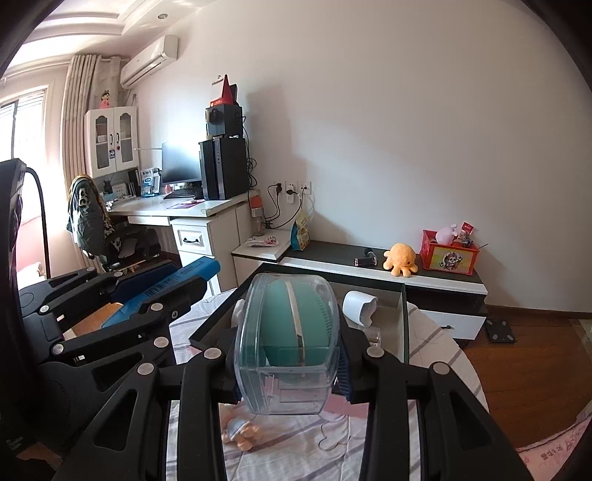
<question>camera to the spot at pixel (258,81) distance pls
Answer in mm. Answer in a sentence.</question>
<answer>The distance from the camera to the spot at pixel (258,81) is 1223 millimeters.</answer>
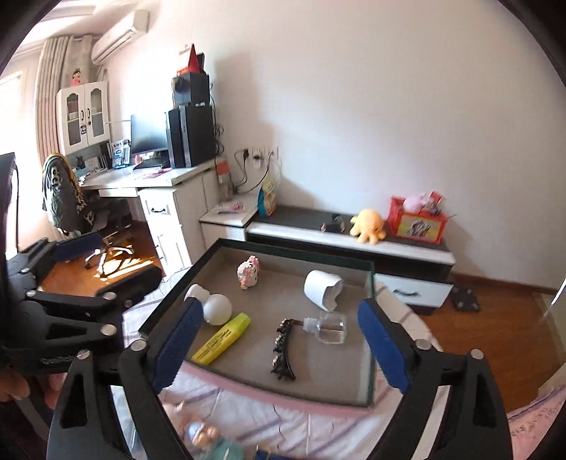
<question>camera to the spot at pixel (339,225) distance pls
Answer in mm. Answer in a sentence.</question>
<answer>The distance from the camera to the spot at pixel (339,225) is 1141 millimeters.</answer>
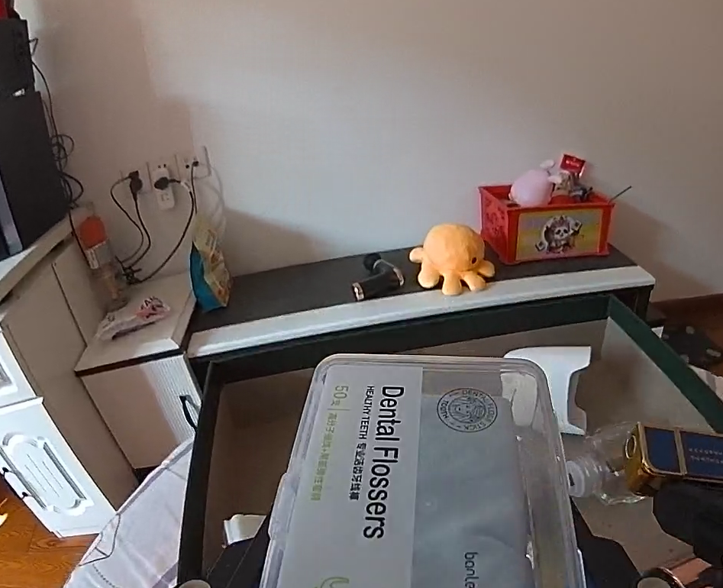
<question>camera to the spot at pixel (386,534) distance pls
Answer in mm. Answer in a sentence.</question>
<answer>The distance from the camera to the spot at pixel (386,534) is 80 millimeters.</answer>
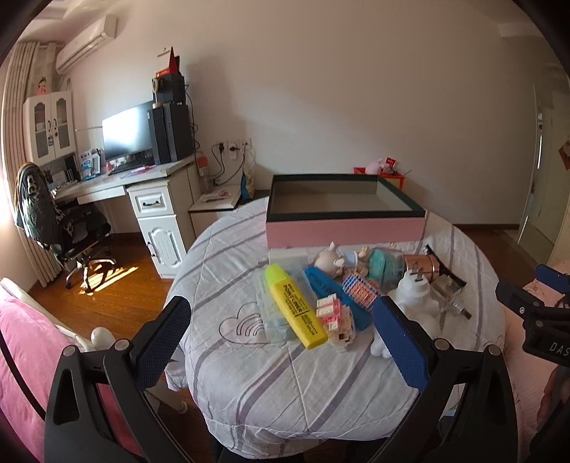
<question>camera to the spot at pixel (195,271) distance pls
Answer in mm. Answer in a sentence.</question>
<answer>The distance from the camera to the spot at pixel (195,271) is 306 millimeters.</answer>
